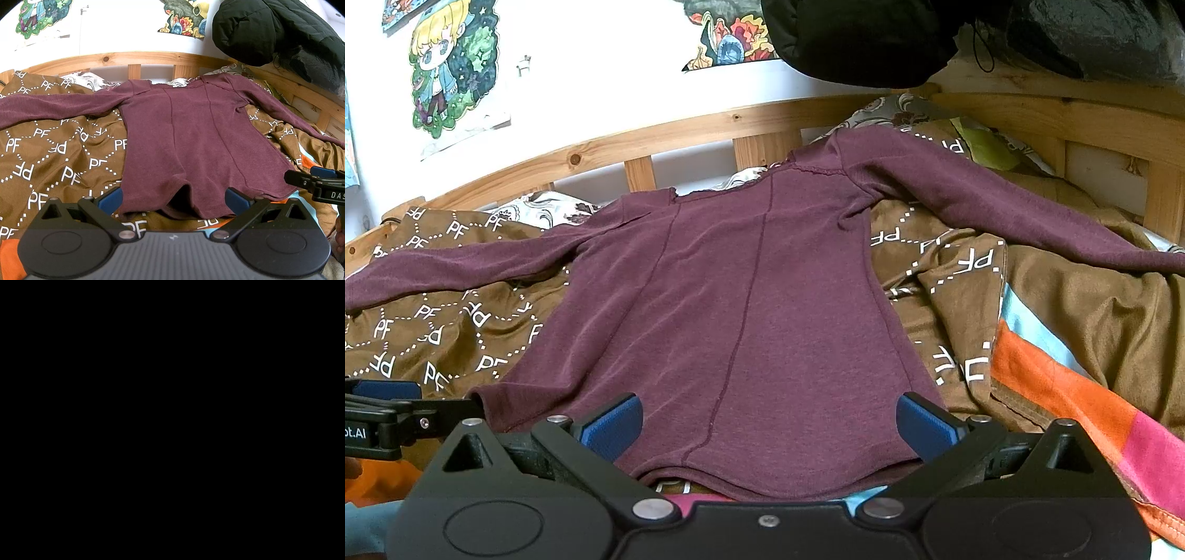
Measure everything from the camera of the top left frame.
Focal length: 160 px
How far back from the lens is the brown blanket at (54, 150)? Measure in millimetres. No need to be exact. Leave out the unit. Answer: 206
Identify the one closer to the camera: the black puffy jacket at (280, 32) or the wooden bed rail at (133, 58). Answer: black puffy jacket
Find the real distance, not the image one, between the spot at (133, 103) and the black puffy jacket at (280, 32). Measure in millimetres. No need to be exact. Leave out the unit. Answer: 527
